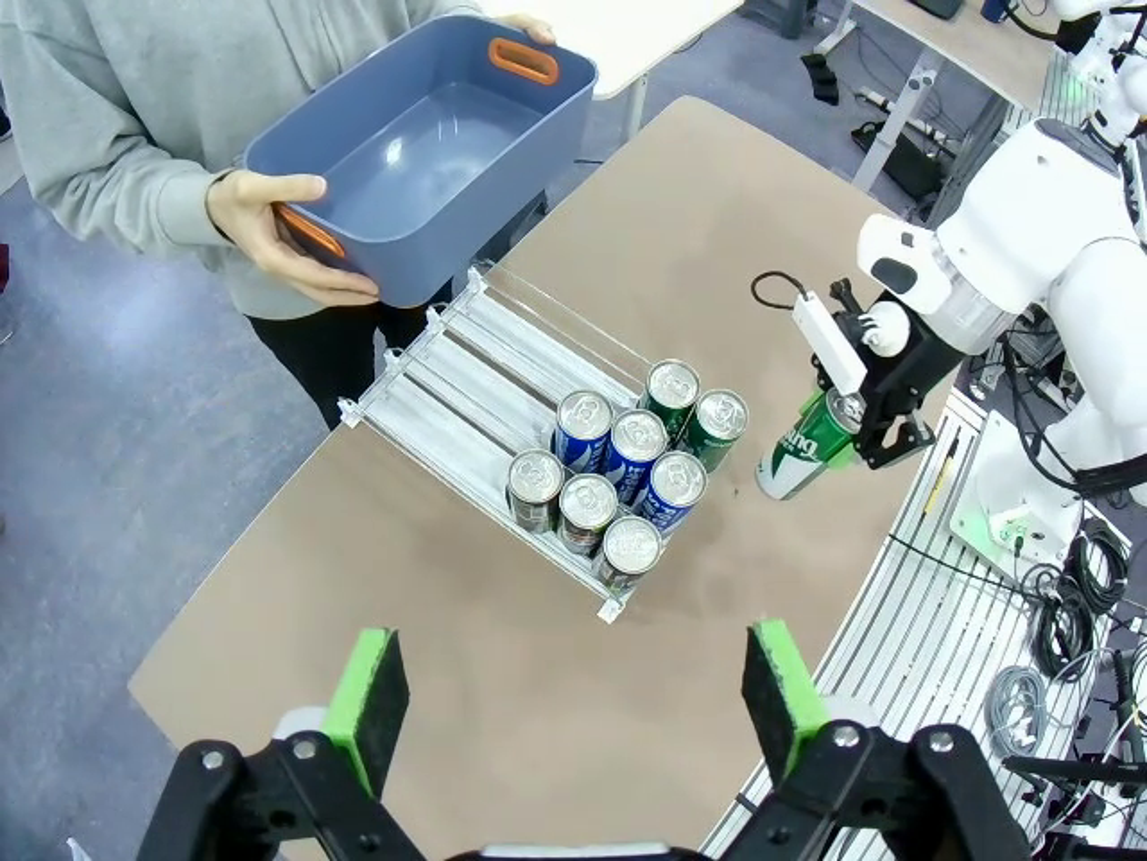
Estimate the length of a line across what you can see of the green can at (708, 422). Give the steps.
Physical span ≈ 4.7 cm
Edge pixels: (694, 411), (734, 442)
Apparent span = sqrt((734 - 694)^2 + (442 - 411)^2) = 51 px
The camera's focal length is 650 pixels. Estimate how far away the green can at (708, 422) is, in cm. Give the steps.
Distance from the camera = focal length * physical span / apparent span = 650 * 4.7 / 51 = 59.9 cm
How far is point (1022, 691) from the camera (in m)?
0.76
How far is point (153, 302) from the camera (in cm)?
176.3
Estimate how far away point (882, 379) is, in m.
0.44
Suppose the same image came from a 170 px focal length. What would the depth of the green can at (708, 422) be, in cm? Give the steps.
Distance from the camera = focal length * physical span / apparent span = 170 * 4.7 / 51 = 15.7 cm
